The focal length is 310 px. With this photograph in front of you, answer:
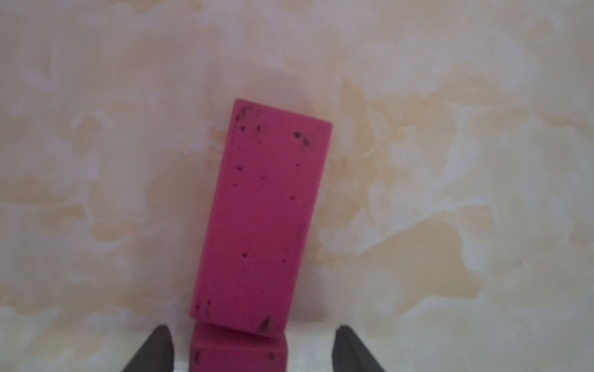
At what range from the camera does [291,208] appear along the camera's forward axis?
0.087 meters

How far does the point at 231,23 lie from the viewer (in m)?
0.092

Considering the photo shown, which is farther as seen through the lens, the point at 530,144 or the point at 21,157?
the point at 530,144

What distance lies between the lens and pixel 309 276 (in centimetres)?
10.6

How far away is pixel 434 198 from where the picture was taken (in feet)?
0.361

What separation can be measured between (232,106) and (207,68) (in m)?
0.014

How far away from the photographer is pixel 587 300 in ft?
0.407

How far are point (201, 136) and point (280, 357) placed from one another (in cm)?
6.3

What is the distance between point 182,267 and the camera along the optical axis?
9.8 centimetres

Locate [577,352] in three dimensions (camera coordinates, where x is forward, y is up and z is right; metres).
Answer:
(0.126, -0.053, 0.096)

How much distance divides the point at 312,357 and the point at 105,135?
3.79 inches

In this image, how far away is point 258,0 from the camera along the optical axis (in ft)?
0.303

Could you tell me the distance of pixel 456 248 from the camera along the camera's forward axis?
114 millimetres

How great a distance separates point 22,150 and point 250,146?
0.238ft

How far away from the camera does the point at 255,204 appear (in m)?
0.086

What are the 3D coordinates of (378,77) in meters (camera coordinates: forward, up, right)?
(0.102, 0.033, 0.025)

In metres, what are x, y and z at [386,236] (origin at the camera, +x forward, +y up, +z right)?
(0.109, -0.015, 0.029)

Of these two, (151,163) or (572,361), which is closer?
(151,163)
